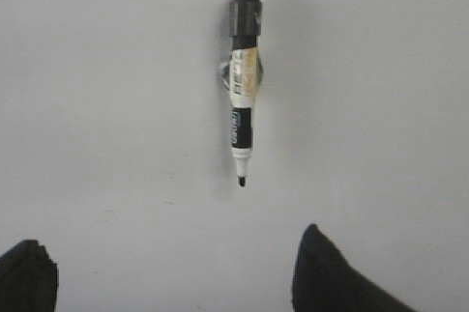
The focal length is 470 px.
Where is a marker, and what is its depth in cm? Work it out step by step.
Location: (245, 30)
Endpoints: (229, 83), (256, 84)
Apparent span = sqrt((256 - 229)^2 + (84 - 83)^2) = 27 px
Real span: about 1.8 cm
Distance from the camera = focal length * real span / apparent span = 470 * 1.8 / 27 = 31.3 cm
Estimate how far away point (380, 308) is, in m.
0.082
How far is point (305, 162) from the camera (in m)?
0.359
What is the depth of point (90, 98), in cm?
34.0
